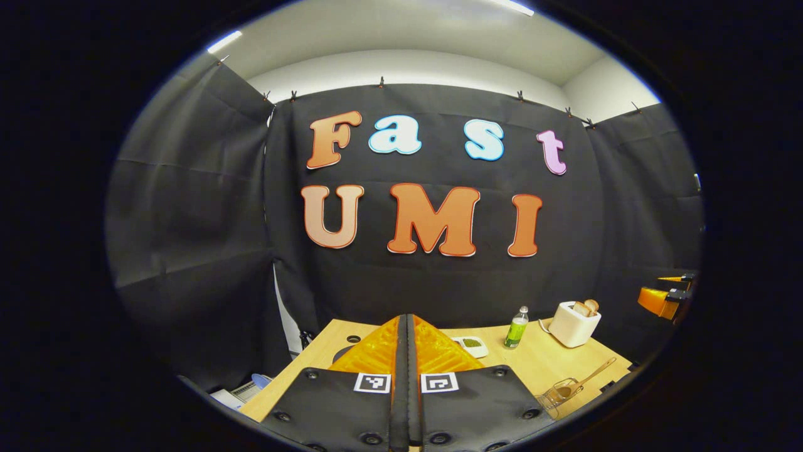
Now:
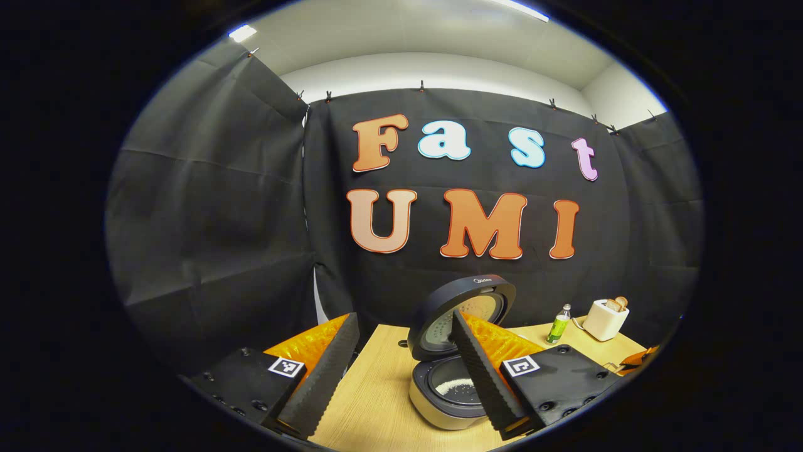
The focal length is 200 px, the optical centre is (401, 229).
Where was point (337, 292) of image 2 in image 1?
[296, 286]
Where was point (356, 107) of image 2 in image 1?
[316, 105]
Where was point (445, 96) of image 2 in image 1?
[403, 91]
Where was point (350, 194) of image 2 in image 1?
[304, 191]
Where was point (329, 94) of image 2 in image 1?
[293, 93]
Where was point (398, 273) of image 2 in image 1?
[348, 268]
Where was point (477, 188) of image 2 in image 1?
[426, 182]
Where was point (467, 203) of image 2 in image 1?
[414, 198]
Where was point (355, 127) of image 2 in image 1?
[312, 125]
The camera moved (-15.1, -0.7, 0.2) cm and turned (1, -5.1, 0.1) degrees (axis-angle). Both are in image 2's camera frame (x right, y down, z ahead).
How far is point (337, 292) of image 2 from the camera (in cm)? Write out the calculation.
Match in image 1: (296, 286)
Lens distortion: too large to triangulate
Depth ≈ 103.2 cm
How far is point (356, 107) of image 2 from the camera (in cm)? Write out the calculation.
Match in image 1: (316, 105)
Lens distortion: too large to triangulate
Depth ≈ 91.3 cm
